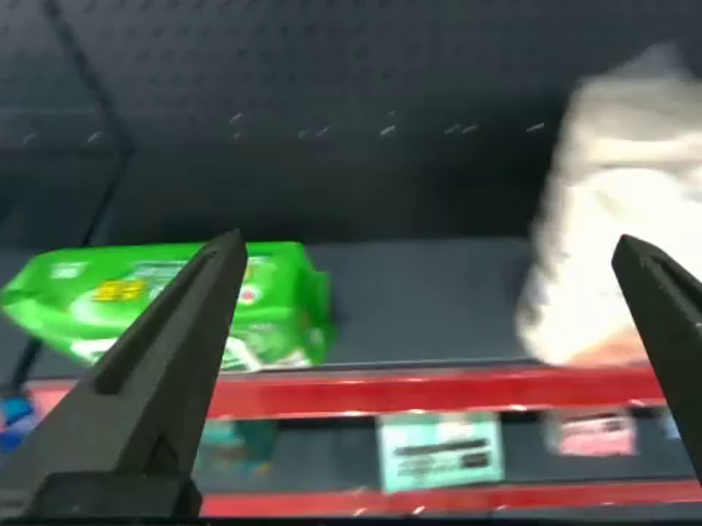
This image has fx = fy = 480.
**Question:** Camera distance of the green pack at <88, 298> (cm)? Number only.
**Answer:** 33.5

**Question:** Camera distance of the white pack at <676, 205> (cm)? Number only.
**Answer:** 23.8

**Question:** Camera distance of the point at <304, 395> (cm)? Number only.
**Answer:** 39.4

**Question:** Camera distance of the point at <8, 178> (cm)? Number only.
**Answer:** 55.8

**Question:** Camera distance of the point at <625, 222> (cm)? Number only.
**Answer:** 25.7

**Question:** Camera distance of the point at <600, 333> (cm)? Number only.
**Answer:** 31.4

